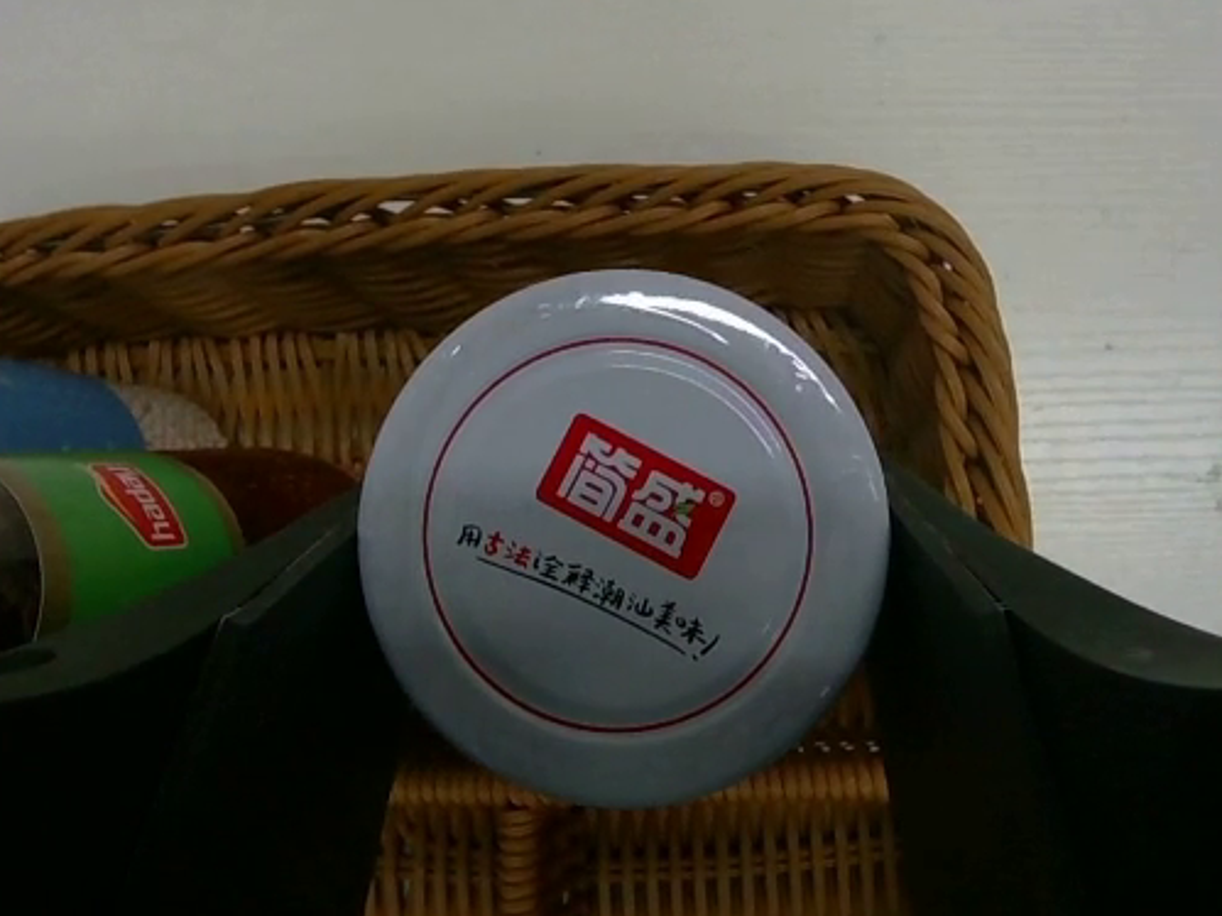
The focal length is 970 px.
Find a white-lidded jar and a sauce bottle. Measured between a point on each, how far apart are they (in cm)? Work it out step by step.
White-lidded jar: pixel (623, 513), depth ~ 10.3 cm
Sauce bottle: pixel (8, 549), depth ~ 9.5 cm
Offset in the image plane ~ 6.1 cm
Depth offset = 10.3 - 9.5 = 0.8 cm
Straight-line distance = sqrt(offset in the image plane**2 + depth offset**2) = sqrt(6.1**2 + 0.8**2) = 6.2 cm
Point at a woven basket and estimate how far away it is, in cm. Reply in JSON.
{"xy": [285, 304], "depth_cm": 25.2}
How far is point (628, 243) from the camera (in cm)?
22.2
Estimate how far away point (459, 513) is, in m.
0.10
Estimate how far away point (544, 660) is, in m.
0.10
